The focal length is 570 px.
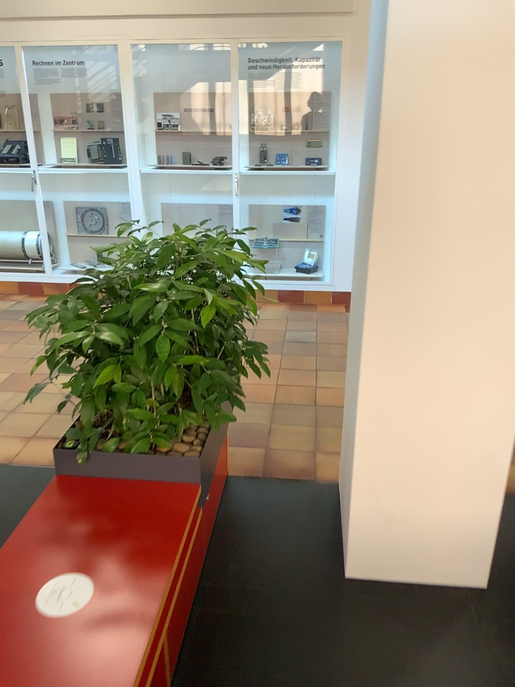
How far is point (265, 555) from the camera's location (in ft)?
7.17

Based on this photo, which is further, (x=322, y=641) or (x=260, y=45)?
(x=260, y=45)

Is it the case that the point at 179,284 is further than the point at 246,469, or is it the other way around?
the point at 246,469

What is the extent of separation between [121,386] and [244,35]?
363 centimetres

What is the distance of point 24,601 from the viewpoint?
1.41m

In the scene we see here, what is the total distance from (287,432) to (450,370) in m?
1.41

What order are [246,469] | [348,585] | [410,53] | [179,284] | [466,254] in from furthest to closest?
[246,469], [348,585], [179,284], [466,254], [410,53]

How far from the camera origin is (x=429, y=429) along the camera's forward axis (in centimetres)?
182

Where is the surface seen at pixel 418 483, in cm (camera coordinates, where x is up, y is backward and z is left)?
(-49, -189, -54)

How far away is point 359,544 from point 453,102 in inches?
57.1

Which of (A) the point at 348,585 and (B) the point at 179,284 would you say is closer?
(B) the point at 179,284

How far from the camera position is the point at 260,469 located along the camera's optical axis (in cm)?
272

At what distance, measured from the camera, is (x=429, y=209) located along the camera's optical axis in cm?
157

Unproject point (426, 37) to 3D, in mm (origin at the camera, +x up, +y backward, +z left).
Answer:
(745, -1423, -425)

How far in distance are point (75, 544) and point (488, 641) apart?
4.40 ft

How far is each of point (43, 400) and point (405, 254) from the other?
245 cm

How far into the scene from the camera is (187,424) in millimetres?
1980

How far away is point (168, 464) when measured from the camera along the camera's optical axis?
6.16 feet

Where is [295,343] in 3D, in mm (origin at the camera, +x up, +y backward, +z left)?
(-56, -4211, -286)

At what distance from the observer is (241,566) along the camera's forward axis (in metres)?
2.13

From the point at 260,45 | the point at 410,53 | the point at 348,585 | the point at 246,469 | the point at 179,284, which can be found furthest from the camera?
the point at 260,45

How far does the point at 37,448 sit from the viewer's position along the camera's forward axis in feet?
9.41

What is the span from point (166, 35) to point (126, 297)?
3462mm
